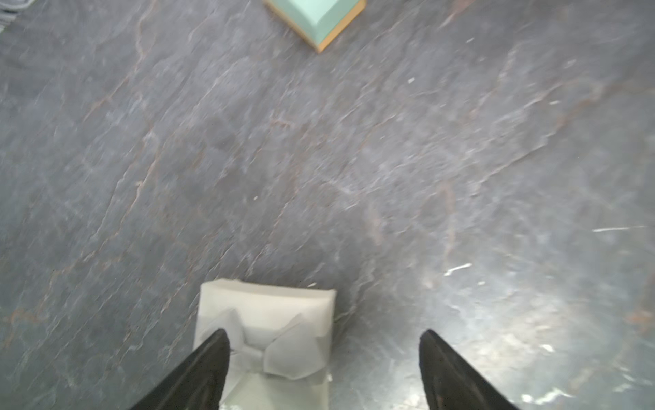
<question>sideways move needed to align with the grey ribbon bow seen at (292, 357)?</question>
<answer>1.6 cm to the left</answer>
